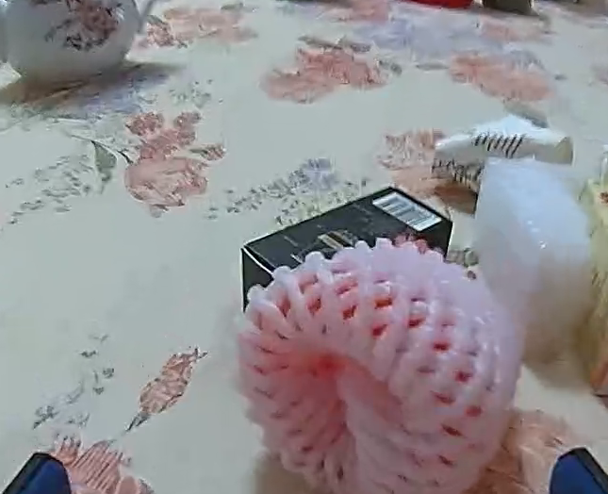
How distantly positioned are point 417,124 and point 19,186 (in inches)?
11.32

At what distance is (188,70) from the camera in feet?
1.696

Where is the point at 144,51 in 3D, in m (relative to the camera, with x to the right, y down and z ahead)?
(-0.166, -0.207, 0.572)

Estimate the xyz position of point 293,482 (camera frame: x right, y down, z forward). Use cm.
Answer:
(-0.4, 7.7, 18.0)

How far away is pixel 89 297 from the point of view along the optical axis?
0.252 m

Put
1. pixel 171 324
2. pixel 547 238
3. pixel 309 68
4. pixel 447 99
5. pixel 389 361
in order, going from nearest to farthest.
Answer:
pixel 389 361
pixel 547 238
pixel 171 324
pixel 447 99
pixel 309 68

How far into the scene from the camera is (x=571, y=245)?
0.217 meters

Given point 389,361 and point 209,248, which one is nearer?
point 389,361

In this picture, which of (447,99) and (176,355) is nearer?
(176,355)

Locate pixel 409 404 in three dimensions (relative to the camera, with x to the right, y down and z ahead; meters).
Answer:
(0.026, 0.039, 0.140)

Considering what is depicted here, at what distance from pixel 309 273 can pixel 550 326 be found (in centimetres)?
12.3

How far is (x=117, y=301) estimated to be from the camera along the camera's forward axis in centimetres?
25.2

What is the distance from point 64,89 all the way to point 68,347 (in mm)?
335

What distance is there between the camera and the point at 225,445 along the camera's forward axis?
0.191 meters

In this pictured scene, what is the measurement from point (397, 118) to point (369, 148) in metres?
0.063

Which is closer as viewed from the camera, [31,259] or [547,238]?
[547,238]

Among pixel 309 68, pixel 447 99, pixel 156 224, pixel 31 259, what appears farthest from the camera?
pixel 309 68

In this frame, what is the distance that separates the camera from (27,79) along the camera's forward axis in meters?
0.511

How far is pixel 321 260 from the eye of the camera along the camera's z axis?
15.9 centimetres

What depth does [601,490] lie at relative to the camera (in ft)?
0.290

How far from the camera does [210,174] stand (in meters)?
0.352

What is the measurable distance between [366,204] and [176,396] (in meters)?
0.113

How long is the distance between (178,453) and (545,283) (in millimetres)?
152
